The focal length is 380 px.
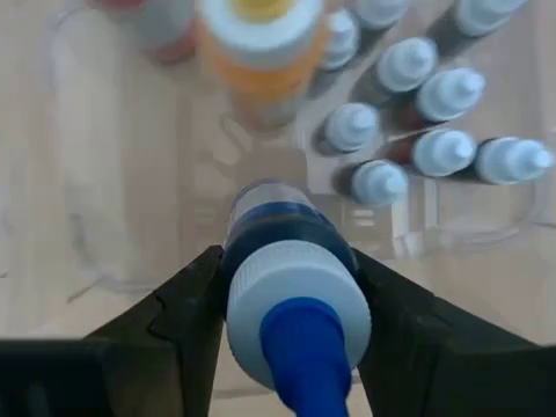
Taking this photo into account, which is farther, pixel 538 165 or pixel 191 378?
pixel 538 165

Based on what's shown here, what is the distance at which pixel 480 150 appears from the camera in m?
0.139

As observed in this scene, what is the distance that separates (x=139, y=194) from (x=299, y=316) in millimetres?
134

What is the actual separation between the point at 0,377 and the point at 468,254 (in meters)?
0.184

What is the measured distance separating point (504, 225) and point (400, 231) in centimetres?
4.7

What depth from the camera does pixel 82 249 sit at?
179 mm

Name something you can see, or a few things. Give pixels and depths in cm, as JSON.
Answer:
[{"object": "blue-capped bottle", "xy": [291, 295], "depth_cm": 7.0}]

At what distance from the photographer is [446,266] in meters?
0.179

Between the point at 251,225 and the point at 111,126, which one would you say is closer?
the point at 251,225

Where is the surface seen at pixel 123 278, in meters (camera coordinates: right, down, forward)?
(-0.076, 0.034, 0.179)

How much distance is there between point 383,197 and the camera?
143 mm

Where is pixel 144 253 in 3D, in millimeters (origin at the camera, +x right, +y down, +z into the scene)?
(-65, 22, 179)

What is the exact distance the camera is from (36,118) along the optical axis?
0.174m

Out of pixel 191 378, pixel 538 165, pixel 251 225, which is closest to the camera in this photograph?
pixel 191 378

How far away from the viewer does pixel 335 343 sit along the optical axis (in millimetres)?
61

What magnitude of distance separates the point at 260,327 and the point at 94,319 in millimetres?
146

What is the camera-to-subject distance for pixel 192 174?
17.6 cm

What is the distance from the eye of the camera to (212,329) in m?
0.082
